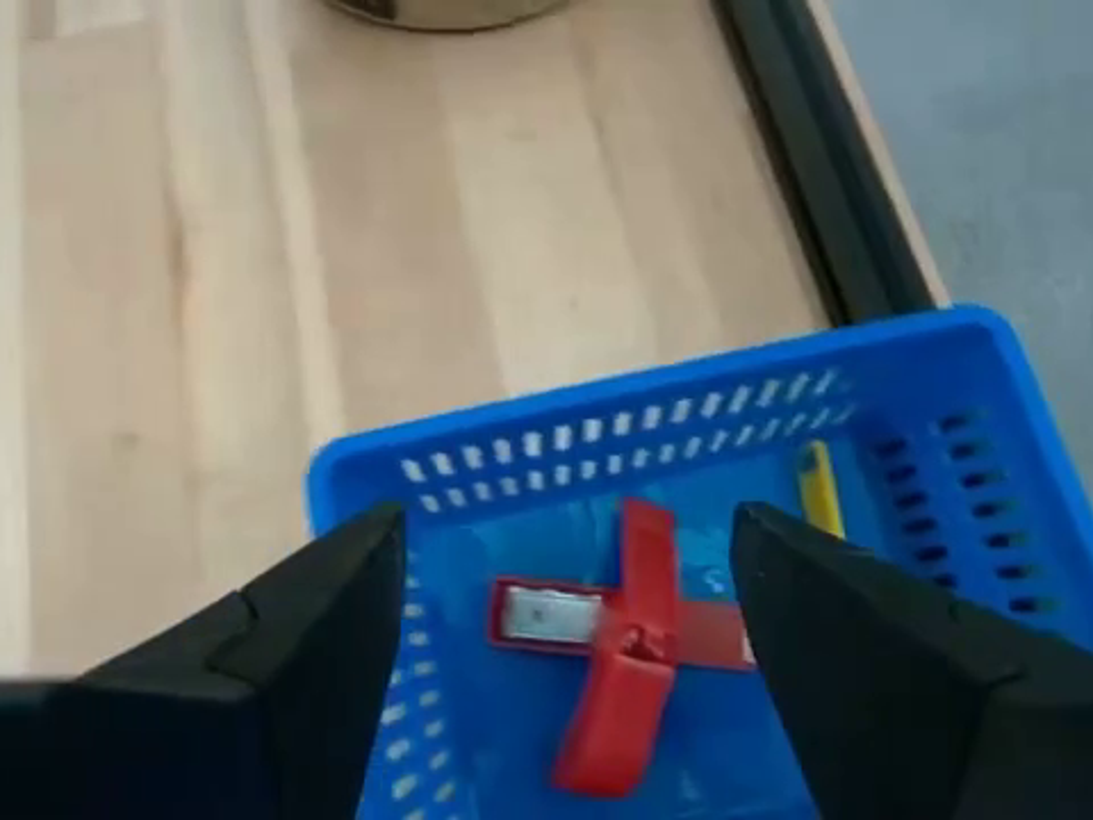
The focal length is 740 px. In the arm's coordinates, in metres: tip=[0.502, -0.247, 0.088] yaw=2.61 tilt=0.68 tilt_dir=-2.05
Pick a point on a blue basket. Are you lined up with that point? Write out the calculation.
Blue basket: at (911, 390)
Where the gripper would land if lowered straight down: (562, 587)
Offset right in the picture ≈ 0.084 m
Offset up in the picture ≈ 0.044 m
Picture right, in the arm's axes = (cos(yaw), sin(yaw)) = (cos(2.61), sin(2.61)) = (-0.862, 0.507)
Picture up, in the arm's axes = (-sin(yaw), cos(yaw)) = (-0.507, -0.862)
Move = offset right * picture right + offset up * picture up = 0.084 * (-0.862, 0.507) + 0.044 * (-0.507, -0.862) = (-0.095, 0.005) m
Goal = tip + move = (0.502, -0.247) + (-0.095, 0.005) = (0.407, -0.242) m
Length of the move = sqrt((-0.095)^2 + 0.005^2) = 0.095 m
Lined up (within 0.02 m)? 0.095 >= 0.02, so no
